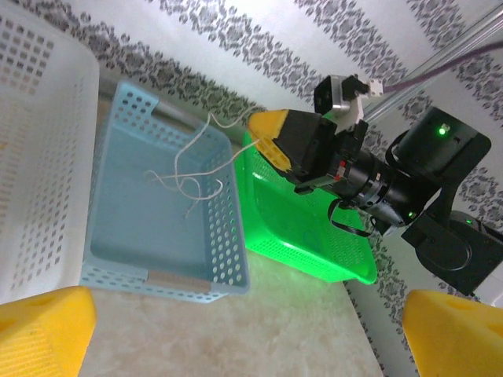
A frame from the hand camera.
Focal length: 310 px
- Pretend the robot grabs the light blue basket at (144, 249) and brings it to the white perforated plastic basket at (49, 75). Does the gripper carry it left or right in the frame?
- left
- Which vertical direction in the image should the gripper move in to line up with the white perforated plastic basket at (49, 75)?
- up
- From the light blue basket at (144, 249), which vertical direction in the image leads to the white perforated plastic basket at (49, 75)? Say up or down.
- up
